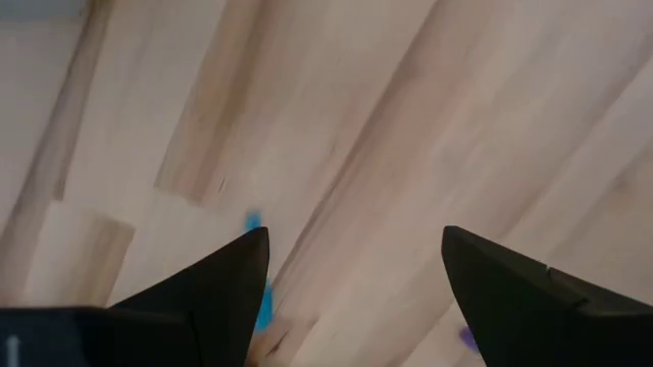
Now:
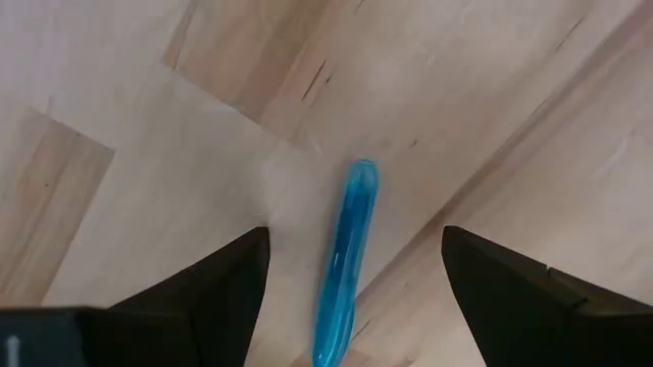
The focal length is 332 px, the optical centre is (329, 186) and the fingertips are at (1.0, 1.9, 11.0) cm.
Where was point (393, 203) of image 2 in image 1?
[277, 228]
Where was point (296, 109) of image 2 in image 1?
[216, 197]
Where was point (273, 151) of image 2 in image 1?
[209, 217]
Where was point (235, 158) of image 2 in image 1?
[192, 223]
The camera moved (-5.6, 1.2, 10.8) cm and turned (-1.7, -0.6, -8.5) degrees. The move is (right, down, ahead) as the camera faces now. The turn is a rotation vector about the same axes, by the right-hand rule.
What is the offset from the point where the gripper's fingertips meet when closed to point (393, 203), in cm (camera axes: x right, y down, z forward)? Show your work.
In image 1: (277, 228)
Lens distortion: small
Corrected for the turn = (277, 228) rotated by (1.7, 0.6, 8.5) degrees = (276, 210)
Shift in x = 276 - 393 = -117 px
Pixels from centre = 276 - 329 = -53 px
Depth = (focal length × move right - pixels from centre × move ahead) / shift = (332 × (-5.6) - (-53) × 10.8) / (-117) = (-1859.2 - (-572.4)) / (-117) = -1286.8 / (-117) = 11.0 cm
Right of the camera = (x - centre x) × depth / focal length = (393 - 329) × 11.0 / 332 = 2.1 cm
Down from the camera = (y - centre y) × depth / focal length = (203 - 186) × 11.0 / 332 = 0.6 cm
From the fingertips = (right, down, depth) - fingertips = (2.1, 0.6, 11.0) - (1.0, 1.9, 11.0) = (1.1, -1.3, 0.0) cm
Would closing now pinch that exact spot? maybe
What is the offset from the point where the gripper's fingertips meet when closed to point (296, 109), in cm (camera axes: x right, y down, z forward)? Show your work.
In image 1: (216, 197)
Lens distortion: small
Corrected for the turn = (216, 197) rotated by (1.7, 0.6, 8.5) degrees = (220, 171)
Shift in x = 220 - 296 = -76 px
Pixels from centre = 220 - 329 = -109 px
Depth = (focal length × move right - pixels from centre × move ahead) / shift = (332 × (-5.6) - (-109) × 10.8) / (-76) = (-1859.2 - (-1177.2)) / (-76) = -682 / (-76) = 9.0 cm
Right of the camera = (x - centre x) × depth / focal length = (296 - 329) × 9.0 / 332 = -0.9 cm
Down from the camera = (y - centre y) × depth / focal length = (109 - 186) × 9.0 / 332 = -2.1 cm
From the fingertips = (right, down, depth) - fingertips = (-0.9, -2.1, 9.0) - (1.0, 1.9, 11.0) = (-1.9, -4.0, -2.0) cm
Would closing now pinch that exact spot? no
